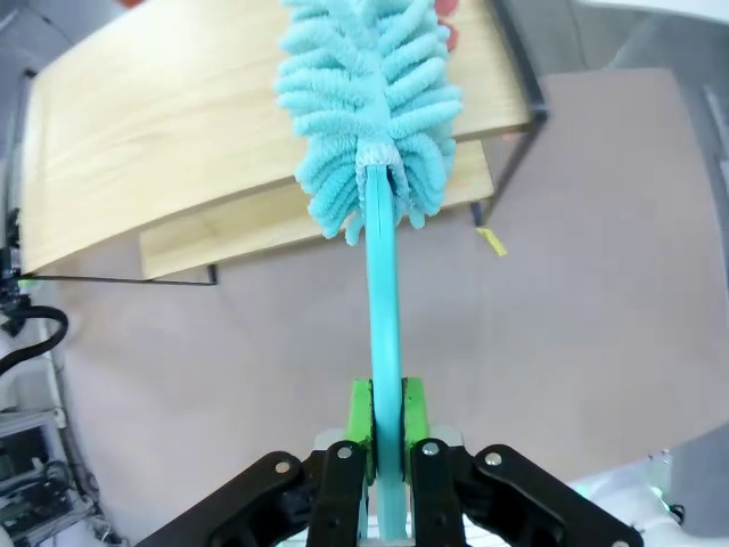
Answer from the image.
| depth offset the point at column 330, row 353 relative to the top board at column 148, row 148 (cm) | 31 |
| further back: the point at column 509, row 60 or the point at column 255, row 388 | point at column 255, row 388 |
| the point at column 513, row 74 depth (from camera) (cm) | 21 |
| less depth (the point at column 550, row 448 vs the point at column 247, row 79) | point at column 247, row 79 |
